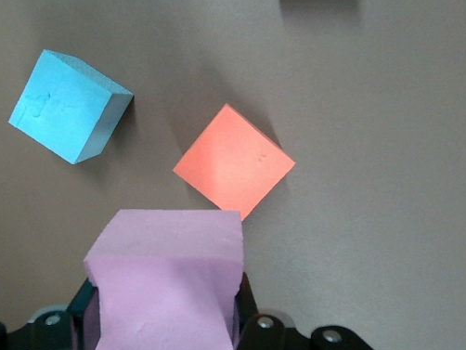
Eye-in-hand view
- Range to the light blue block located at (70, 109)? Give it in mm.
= 259
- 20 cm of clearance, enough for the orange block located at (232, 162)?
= yep
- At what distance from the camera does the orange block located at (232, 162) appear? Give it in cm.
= 25.0
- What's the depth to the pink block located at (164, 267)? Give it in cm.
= 13.5
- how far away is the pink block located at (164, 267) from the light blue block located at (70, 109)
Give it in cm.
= 16.6
